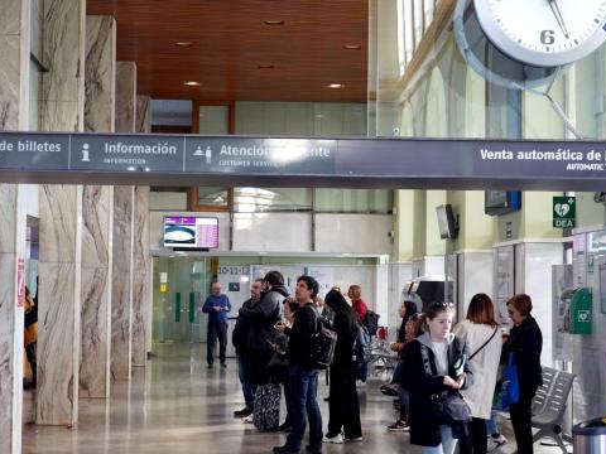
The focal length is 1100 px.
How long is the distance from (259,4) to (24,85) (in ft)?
19.2

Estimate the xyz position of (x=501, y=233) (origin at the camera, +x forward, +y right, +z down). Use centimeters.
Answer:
(1357, 244, 9)

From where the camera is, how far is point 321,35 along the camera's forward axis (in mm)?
16641

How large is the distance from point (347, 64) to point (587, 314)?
931cm

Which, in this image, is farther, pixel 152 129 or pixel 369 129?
pixel 152 129

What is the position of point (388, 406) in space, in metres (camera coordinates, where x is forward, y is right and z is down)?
(14.25, 1.10, 2.32)

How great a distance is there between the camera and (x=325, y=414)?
1352cm

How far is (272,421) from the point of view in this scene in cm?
1148

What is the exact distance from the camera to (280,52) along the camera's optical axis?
1789 centimetres

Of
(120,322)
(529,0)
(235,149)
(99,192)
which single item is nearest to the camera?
(235,149)

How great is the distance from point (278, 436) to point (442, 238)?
7026 mm

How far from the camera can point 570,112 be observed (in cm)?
861

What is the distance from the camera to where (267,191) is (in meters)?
24.0

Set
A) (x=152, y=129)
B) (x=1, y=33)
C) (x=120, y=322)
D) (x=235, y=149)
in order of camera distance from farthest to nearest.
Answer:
(x=152, y=129), (x=120, y=322), (x=1, y=33), (x=235, y=149)

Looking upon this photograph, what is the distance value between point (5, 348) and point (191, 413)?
424cm

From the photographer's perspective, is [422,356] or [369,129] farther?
[369,129]

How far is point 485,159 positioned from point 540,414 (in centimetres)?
421

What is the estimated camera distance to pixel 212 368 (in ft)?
67.2

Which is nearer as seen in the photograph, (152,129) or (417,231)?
(417,231)

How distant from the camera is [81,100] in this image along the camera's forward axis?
12963mm

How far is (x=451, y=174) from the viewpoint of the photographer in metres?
6.52

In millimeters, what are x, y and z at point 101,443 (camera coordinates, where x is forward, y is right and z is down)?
(10660, -1944, 2090)

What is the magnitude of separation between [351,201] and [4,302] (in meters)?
15.2
